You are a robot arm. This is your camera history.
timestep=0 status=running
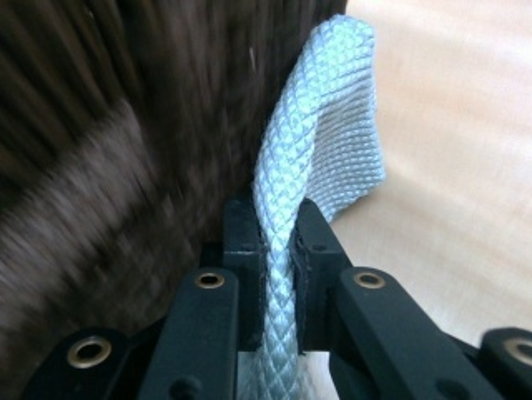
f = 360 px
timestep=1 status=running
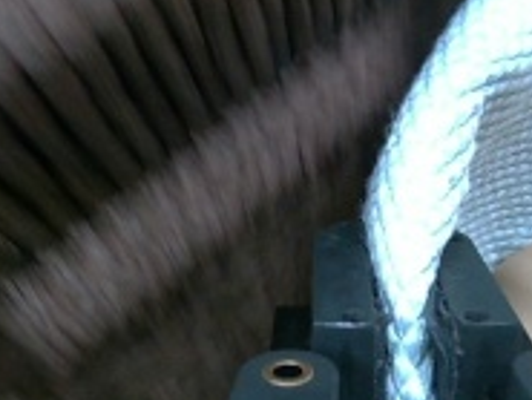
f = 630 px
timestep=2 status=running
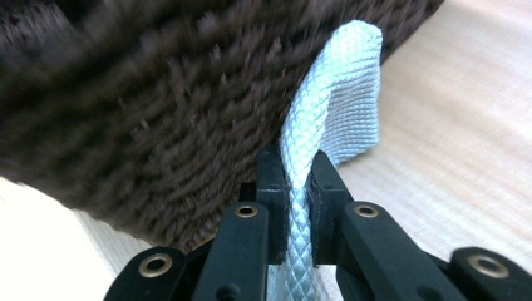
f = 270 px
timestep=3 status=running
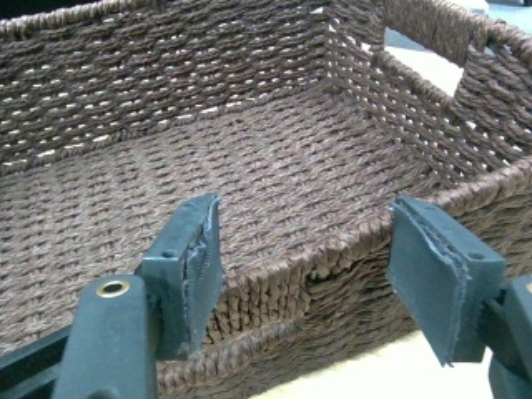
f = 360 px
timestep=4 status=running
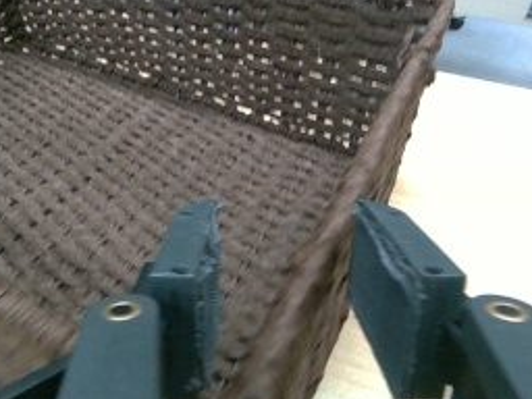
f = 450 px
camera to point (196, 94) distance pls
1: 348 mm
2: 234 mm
1
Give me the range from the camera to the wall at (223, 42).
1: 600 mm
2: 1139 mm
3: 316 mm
3
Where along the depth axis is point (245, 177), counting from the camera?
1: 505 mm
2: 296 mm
2
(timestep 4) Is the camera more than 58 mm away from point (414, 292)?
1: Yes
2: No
1
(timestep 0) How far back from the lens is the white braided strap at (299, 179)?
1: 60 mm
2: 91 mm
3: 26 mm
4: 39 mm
2
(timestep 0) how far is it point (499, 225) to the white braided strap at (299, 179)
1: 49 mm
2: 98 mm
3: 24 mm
2
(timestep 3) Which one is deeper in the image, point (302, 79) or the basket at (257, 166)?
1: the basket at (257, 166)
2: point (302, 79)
2
